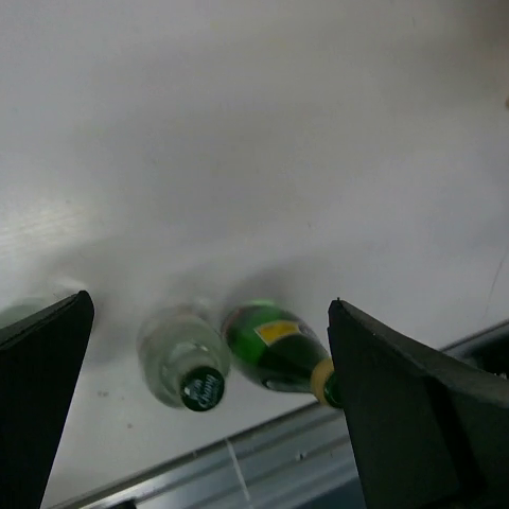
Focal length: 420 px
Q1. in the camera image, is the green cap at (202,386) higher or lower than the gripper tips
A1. The green cap at (202,386) is lower in the camera image.

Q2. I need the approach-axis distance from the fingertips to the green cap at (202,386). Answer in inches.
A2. Roughly 0.5 in ahead of the tips.

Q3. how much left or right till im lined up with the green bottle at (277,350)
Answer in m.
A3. Looks like 0.042 m to the right.

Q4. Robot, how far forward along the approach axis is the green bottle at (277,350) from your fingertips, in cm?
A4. It's 5.6 cm.

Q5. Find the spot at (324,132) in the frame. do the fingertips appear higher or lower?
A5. In the frame, the fingertips appear lower than the spot at (324,132).

